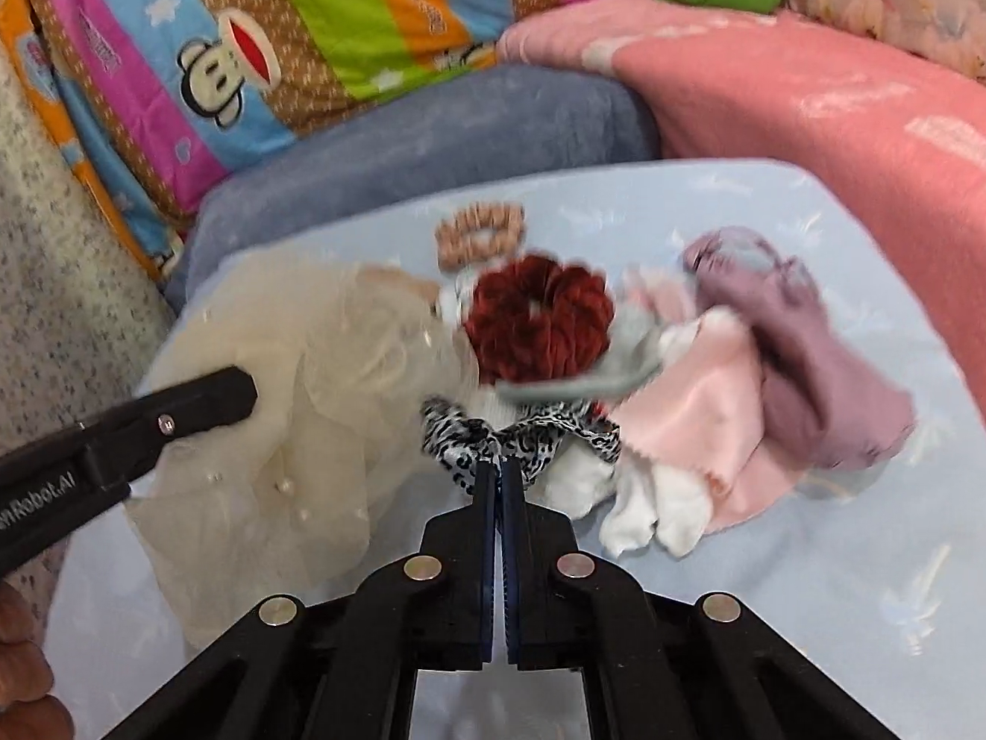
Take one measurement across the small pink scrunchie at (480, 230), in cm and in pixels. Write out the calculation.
True span ≈ 6.7 cm
Edge pixels: (435, 243), (525, 230)
Span in the image = sqrt((525 - 435)^2 + (243 - 230)^2) = 91 px
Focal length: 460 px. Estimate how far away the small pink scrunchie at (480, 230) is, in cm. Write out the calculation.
Distance from the camera = focal length * true span / span in the image = 460 * 6.7 / 91 = 33.9 cm
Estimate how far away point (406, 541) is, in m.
0.195
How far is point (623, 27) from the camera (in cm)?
63.2
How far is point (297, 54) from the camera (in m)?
0.634
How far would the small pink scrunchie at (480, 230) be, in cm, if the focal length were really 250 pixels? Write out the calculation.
Distance from the camera = focal length * true span / span in the image = 250 * 6.7 / 91 = 18.4 cm
